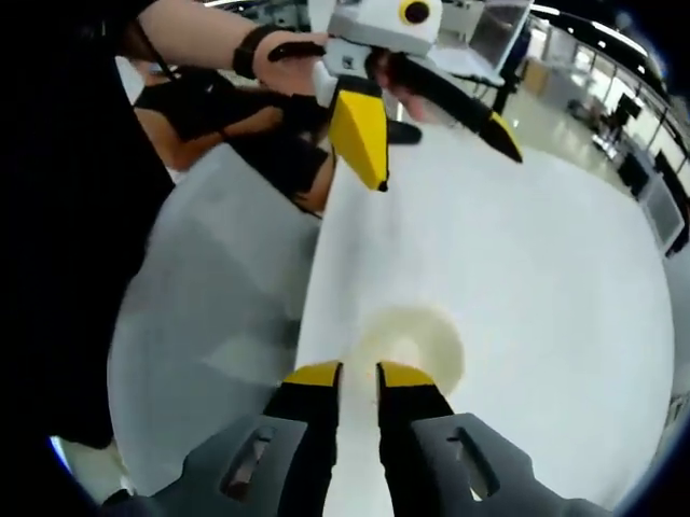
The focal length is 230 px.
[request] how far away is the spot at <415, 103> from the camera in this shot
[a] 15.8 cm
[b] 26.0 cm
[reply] [a]
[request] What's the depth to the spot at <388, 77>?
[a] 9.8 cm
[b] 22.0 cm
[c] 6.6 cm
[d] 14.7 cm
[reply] [d]
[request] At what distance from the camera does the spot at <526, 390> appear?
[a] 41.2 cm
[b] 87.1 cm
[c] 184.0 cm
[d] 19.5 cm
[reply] [d]
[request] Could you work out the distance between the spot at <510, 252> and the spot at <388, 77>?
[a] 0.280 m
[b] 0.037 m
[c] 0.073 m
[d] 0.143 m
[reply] [a]
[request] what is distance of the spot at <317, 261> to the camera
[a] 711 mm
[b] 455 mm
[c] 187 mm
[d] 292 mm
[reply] [d]
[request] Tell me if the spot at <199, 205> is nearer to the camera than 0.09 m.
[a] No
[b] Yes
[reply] [a]
